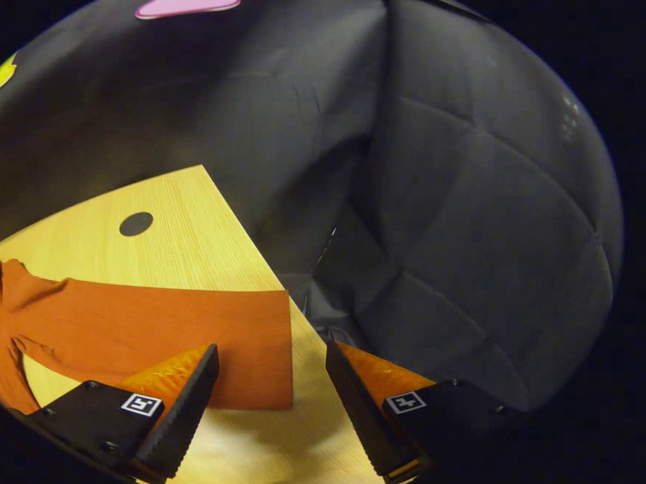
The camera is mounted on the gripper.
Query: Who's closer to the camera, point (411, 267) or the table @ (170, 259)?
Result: table @ (170, 259)
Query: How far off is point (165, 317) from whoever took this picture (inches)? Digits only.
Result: 6.9
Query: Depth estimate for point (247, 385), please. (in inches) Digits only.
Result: 5.8
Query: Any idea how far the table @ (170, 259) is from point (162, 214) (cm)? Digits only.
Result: 10.5
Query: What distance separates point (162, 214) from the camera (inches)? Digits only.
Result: 11.2
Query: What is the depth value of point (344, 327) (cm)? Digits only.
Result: 79.8
